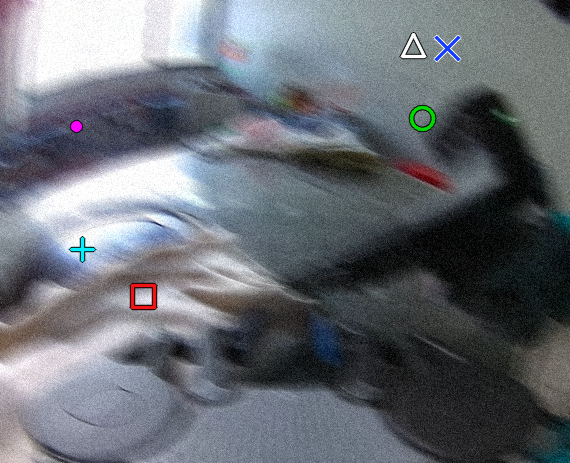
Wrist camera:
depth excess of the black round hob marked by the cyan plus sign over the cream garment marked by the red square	5.7 cm
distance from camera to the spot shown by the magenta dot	110.6 cm
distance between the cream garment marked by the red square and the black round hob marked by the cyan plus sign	13.7 cm
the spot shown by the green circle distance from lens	129.4 cm
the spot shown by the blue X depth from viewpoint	96.9 cm
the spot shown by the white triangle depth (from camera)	109.4 cm
